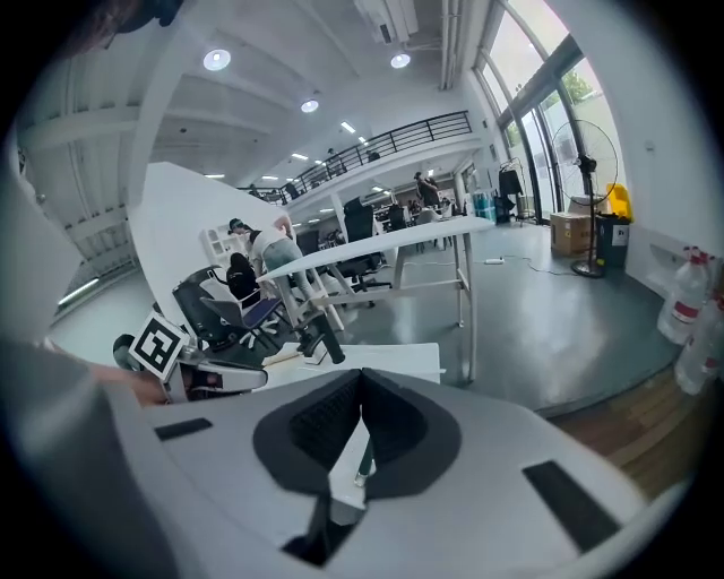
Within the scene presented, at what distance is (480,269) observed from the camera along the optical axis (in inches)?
69.50

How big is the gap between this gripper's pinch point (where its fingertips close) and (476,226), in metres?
0.59

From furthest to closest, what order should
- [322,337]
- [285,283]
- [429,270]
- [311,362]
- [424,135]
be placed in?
[424,135], [429,270], [285,283], [311,362], [322,337]

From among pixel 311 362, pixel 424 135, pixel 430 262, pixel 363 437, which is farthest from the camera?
pixel 424 135

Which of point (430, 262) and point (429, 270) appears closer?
point (429, 270)

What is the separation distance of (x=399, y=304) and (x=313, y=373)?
128.5cm

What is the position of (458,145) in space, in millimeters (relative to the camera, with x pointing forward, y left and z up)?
(3809, -2898, 4237)

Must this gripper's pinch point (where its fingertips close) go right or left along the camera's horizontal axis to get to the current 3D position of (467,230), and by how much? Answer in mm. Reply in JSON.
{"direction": "right", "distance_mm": 355}

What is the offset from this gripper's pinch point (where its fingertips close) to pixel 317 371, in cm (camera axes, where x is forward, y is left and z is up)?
(40.0, 13.4, -21.7)

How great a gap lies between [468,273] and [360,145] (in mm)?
6417

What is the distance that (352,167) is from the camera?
17.634ft

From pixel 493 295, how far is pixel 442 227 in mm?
1071

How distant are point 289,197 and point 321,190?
180.1cm

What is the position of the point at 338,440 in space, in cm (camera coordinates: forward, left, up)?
(7.5, 1.2, -8.4)

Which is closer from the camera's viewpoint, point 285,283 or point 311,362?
point 311,362

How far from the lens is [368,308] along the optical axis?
1.80 m

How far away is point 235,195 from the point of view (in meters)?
3.23

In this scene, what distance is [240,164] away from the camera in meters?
4.92

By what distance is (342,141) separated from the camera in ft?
16.36

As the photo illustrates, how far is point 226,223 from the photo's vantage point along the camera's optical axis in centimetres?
298.6

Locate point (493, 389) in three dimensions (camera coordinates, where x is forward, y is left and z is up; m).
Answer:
(0.620, -0.629, -0.487)

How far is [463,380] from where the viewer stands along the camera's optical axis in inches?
29.05

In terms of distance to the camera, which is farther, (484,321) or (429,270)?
(429,270)

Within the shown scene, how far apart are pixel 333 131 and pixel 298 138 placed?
4.190 feet

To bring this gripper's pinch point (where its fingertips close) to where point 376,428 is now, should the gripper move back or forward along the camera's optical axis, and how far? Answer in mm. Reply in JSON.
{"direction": "back", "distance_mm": 23}

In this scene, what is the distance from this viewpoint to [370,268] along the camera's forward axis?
1775 millimetres

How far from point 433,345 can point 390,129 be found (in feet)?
21.62
